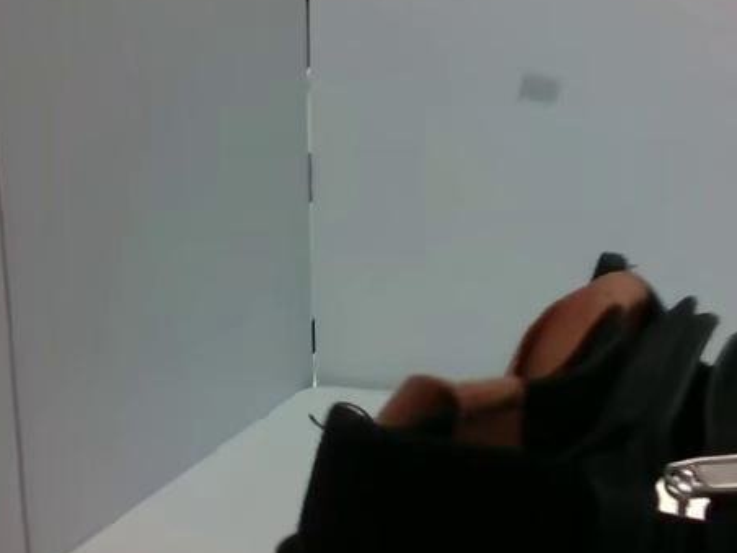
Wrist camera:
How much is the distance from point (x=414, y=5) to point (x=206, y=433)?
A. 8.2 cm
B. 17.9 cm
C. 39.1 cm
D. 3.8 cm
C
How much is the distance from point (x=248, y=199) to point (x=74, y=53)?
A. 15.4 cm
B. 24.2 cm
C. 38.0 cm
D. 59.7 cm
B
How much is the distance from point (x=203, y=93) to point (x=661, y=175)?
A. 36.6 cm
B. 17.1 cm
A
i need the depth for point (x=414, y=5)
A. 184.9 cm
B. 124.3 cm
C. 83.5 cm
C
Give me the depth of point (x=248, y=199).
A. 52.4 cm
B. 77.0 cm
B
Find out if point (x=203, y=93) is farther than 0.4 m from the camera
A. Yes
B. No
A
